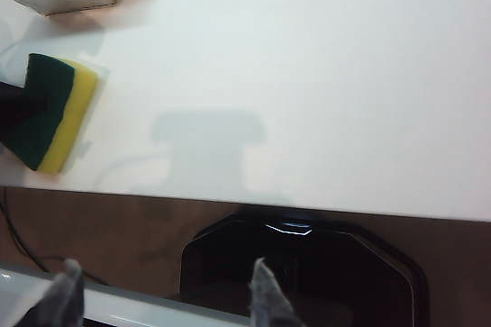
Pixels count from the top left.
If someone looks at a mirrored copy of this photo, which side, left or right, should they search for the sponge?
Right.

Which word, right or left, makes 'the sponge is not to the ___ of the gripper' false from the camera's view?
Left.

